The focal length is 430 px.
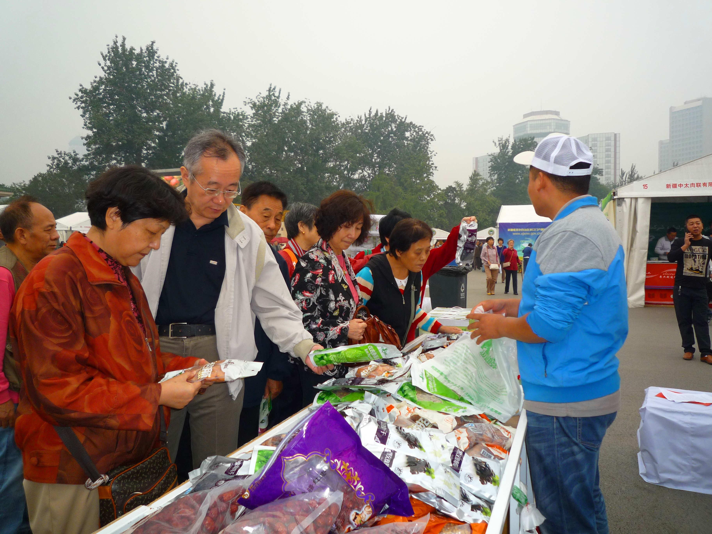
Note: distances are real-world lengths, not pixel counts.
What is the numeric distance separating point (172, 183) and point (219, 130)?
36 cm

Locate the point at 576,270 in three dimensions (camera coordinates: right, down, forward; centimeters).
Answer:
(78, 1, 152)

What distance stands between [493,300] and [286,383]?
5.03 feet

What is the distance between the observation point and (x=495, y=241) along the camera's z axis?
27297mm

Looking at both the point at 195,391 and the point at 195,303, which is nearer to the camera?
the point at 195,391

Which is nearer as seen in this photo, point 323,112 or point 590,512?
point 590,512

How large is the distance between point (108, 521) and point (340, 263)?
168 cm

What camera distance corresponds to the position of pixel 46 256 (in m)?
1.21

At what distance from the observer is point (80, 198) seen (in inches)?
1313

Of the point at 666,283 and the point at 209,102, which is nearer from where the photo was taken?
the point at 666,283

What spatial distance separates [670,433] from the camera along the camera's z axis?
2979 millimetres

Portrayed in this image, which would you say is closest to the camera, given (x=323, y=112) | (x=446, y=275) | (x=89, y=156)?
(x=446, y=275)

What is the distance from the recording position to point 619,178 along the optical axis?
227ft

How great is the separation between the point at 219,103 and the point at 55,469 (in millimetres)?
42998

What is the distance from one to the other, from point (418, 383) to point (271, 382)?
1.24 meters

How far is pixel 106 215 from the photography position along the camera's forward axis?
1.35 meters

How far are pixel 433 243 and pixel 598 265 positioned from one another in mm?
20393

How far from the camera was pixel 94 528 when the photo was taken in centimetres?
131

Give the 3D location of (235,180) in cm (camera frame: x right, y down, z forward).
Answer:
(-54, -39, 193)

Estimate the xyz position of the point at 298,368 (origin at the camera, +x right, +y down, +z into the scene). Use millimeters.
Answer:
(-346, 610, 2578)

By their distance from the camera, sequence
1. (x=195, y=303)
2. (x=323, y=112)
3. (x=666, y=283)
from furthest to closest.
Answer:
(x=323, y=112)
(x=666, y=283)
(x=195, y=303)

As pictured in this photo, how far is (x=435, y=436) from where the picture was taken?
1.43 metres

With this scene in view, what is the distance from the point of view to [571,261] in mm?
1532
